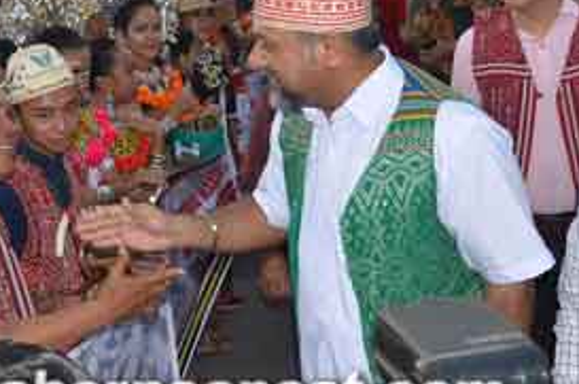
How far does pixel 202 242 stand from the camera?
337 cm

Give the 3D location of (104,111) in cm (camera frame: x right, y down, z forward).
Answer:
(-103, -45, 600)

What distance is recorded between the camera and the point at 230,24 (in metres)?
10.6

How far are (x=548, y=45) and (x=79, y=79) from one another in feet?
8.38

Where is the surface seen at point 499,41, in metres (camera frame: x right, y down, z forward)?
(0.91, -0.65, 4.70)

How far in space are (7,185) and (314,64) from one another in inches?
62.7

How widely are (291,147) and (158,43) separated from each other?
3.94 meters

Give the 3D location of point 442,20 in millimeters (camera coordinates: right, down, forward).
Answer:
(1235, -1392, 8754)

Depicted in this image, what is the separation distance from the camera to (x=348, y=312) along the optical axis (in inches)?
118

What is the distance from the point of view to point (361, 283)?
2.96 metres

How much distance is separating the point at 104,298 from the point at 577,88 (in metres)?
2.29

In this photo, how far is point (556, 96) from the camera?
4.58 m

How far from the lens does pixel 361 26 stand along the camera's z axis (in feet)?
9.92

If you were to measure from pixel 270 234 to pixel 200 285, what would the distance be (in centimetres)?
211

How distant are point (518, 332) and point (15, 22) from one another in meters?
6.12

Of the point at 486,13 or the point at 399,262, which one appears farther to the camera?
the point at 486,13

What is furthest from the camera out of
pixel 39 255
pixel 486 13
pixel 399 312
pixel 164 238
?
pixel 486 13

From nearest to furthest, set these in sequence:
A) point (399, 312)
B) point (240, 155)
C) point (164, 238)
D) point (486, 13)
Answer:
1. point (399, 312)
2. point (164, 238)
3. point (486, 13)
4. point (240, 155)

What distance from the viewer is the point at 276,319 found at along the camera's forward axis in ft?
23.9

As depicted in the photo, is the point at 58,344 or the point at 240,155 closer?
the point at 58,344

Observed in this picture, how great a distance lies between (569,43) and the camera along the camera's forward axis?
4.60 m

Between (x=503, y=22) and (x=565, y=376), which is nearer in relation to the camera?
(x=565, y=376)

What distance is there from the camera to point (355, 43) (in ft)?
9.88
